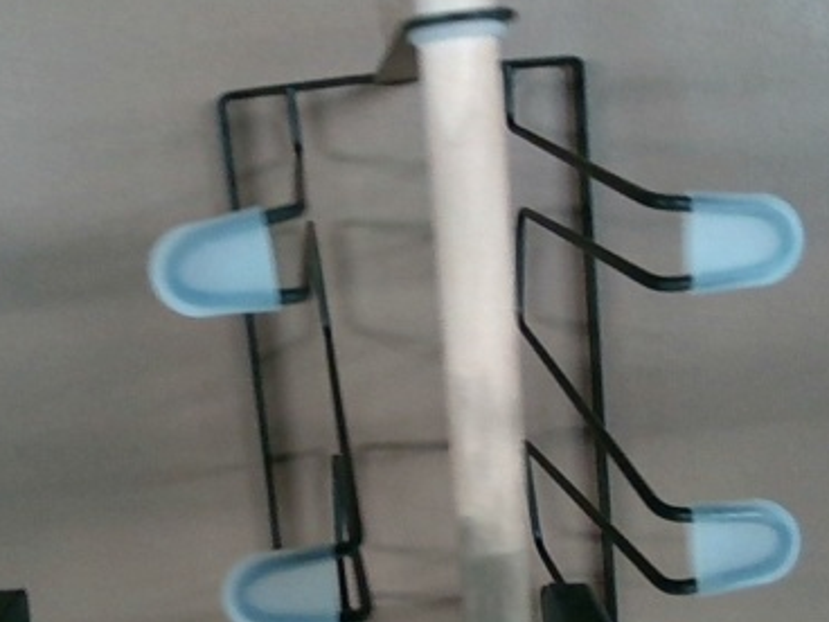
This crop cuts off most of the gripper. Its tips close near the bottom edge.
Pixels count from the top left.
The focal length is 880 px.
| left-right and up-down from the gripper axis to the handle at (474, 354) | 3 cm right, 5 cm up. |
